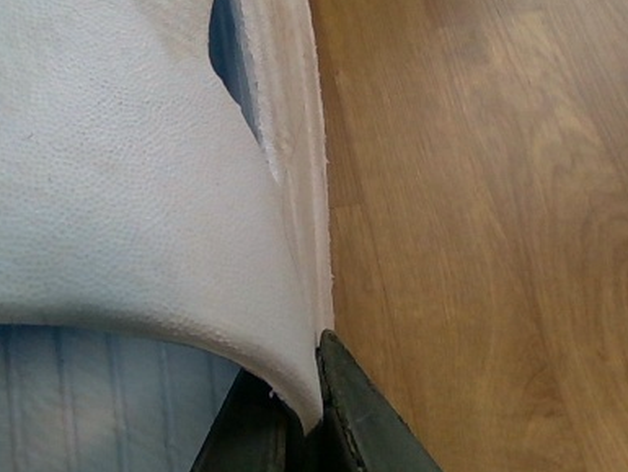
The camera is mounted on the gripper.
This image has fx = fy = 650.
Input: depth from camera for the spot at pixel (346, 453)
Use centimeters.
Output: About 7.4 centimeters.
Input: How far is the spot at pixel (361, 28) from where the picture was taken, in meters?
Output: About 0.629 meters.
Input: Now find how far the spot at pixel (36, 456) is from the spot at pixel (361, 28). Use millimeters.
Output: About 577 millimeters.
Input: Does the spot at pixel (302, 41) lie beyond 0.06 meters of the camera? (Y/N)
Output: Y.
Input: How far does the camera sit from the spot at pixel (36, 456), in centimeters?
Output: About 11.3 centimeters.
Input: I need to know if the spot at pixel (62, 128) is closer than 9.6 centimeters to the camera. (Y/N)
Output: Y.
